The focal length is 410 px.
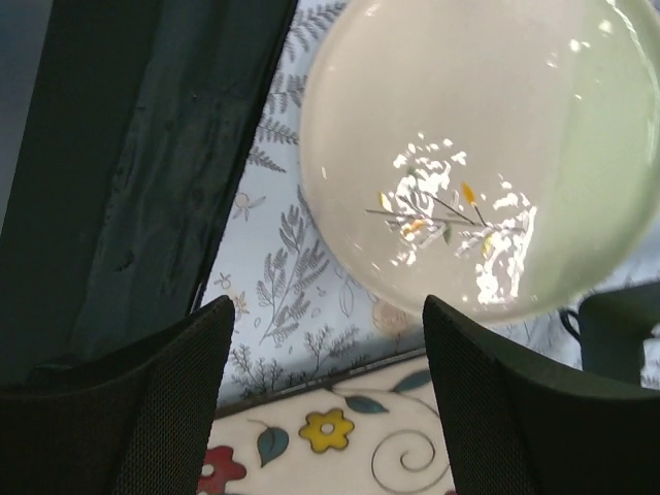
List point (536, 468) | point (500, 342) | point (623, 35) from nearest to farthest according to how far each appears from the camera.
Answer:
1. point (536, 468)
2. point (500, 342)
3. point (623, 35)

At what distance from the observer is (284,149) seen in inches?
9.15

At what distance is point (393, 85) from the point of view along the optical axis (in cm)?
22.2

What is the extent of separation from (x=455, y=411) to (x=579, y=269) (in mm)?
177

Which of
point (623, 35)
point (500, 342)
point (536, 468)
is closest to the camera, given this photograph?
point (536, 468)

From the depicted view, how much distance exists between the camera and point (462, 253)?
0.237 metres

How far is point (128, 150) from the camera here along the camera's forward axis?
9.11 inches

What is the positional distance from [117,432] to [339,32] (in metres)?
0.209

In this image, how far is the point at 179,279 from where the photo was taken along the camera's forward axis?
9.70 inches

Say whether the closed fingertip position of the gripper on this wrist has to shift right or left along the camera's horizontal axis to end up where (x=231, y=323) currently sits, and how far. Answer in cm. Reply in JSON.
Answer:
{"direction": "left", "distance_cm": 3.4}

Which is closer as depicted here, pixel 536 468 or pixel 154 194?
pixel 536 468

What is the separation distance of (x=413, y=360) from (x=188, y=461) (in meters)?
0.163

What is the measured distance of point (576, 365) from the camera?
25.9 centimetres

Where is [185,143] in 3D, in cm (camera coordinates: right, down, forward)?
(-8.3, -6.2, 23.1)

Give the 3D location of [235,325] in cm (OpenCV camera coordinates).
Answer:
(-5.9, 4.6, 25.2)

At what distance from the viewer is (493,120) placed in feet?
0.742

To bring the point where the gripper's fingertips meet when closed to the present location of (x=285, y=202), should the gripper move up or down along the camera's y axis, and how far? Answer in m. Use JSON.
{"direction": "up", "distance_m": 0.048}

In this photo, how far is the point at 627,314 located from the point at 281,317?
0.607 feet

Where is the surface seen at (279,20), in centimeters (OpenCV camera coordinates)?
(-2.8, -12.7, 22.0)

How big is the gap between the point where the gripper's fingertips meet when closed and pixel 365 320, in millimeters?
108

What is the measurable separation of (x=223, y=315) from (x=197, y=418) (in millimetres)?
35

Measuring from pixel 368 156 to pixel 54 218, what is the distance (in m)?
0.189

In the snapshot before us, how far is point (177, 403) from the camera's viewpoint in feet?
0.312

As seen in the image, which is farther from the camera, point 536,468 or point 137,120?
point 137,120

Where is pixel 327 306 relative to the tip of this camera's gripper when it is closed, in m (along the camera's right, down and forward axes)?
(0.000, 0.015, 0.101)

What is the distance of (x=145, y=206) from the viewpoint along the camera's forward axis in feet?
0.780

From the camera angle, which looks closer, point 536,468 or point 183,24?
point 536,468
